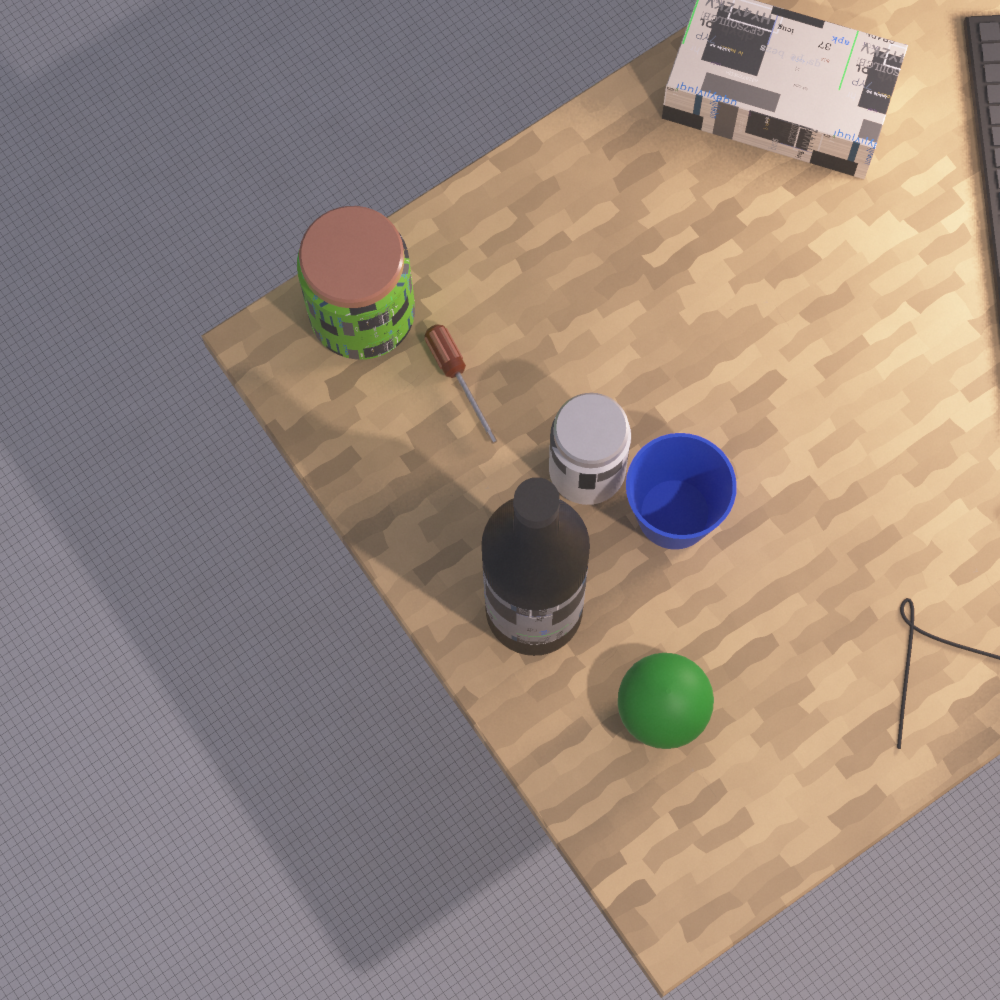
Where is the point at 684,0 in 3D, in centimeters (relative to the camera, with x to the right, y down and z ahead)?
(21.6, -58.4, 261.3)

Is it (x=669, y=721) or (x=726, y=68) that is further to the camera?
(x=726, y=68)

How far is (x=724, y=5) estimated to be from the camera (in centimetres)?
182.0

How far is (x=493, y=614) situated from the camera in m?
1.667

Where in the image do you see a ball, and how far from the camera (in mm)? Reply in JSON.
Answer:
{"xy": [665, 700], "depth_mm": 1647}

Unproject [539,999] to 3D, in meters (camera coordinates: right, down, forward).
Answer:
(0.041, 0.513, 2.294)

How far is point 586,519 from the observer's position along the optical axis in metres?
1.762

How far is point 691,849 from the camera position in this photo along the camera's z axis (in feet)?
5.538

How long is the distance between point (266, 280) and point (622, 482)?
0.873 meters

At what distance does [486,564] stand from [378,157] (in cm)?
110.2

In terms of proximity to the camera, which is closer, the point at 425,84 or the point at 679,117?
the point at 679,117

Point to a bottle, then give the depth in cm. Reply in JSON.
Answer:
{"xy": [535, 569], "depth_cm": 152.7}

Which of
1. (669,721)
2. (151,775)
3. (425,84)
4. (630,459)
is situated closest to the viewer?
(669,721)

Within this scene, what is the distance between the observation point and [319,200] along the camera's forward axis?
2.546 metres

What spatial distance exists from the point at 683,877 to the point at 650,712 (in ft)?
0.439

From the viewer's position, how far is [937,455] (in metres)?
1.774

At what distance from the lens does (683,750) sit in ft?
5.608

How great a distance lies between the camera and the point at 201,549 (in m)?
2.432

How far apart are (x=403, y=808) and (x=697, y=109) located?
87.3cm
